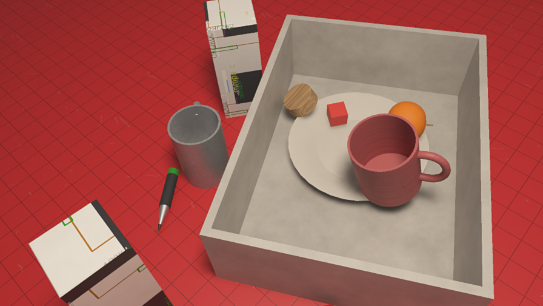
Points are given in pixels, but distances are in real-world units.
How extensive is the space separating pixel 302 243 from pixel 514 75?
1.583ft

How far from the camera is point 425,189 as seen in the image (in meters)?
0.638

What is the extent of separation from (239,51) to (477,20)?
0.506 meters

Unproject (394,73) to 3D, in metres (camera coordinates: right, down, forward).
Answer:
(0.204, -0.131, 0.742)

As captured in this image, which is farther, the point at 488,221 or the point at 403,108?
the point at 403,108

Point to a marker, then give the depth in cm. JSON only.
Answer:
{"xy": [167, 194], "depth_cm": 64.6}

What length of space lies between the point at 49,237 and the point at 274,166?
1.162 feet

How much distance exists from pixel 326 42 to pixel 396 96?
15.0 cm

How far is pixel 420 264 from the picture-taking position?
57.1 centimetres

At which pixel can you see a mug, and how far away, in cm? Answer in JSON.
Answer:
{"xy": [388, 151], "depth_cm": 62.8}

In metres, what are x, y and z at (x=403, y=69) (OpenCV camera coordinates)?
(0.216, -0.136, 0.730)

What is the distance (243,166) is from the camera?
57.7cm

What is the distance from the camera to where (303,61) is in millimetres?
771

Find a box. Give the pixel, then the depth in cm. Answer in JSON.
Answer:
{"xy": [234, 52], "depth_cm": 64.7}

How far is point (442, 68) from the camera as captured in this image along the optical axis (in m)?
0.708

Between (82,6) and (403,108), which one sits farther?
(82,6)

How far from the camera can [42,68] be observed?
86.4cm

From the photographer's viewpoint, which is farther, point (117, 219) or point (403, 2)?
point (403, 2)

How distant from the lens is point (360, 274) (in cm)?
45.9

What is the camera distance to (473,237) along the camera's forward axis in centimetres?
49.5
